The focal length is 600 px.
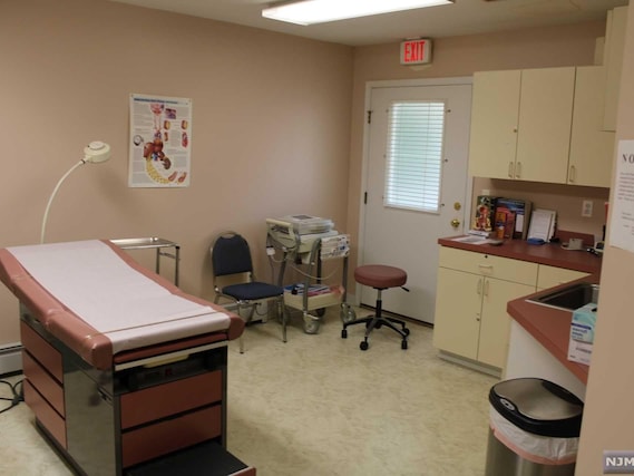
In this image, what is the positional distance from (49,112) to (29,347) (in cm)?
158

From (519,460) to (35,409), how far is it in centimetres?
241

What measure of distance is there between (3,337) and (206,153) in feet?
6.33

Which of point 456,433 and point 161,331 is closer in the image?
point 161,331

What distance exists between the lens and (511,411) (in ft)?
7.06

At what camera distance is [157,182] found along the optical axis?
4.37m

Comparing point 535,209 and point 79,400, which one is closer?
point 79,400

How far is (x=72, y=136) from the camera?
12.9ft

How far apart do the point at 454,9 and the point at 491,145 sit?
0.96 metres

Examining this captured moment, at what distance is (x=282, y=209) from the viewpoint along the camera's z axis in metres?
5.26

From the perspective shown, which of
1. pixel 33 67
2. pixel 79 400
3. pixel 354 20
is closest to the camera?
pixel 79 400

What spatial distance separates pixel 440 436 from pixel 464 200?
2204 millimetres

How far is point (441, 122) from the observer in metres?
5.03

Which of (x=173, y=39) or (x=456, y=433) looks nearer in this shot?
(x=456, y=433)

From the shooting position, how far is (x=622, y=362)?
1.63m

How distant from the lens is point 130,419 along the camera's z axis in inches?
91.0

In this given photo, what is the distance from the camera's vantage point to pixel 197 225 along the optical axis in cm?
466

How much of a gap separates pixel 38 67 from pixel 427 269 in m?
3.40

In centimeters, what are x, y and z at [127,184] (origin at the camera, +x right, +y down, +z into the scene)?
(-135, -38, 422)

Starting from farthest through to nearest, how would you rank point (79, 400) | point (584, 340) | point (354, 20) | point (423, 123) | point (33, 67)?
point (423, 123), point (354, 20), point (33, 67), point (79, 400), point (584, 340)

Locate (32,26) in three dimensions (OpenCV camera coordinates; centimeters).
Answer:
(-175, -131, 365)

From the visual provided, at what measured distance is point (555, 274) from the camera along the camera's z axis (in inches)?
150

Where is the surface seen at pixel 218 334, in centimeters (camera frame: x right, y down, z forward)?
(-41, 40, 247)
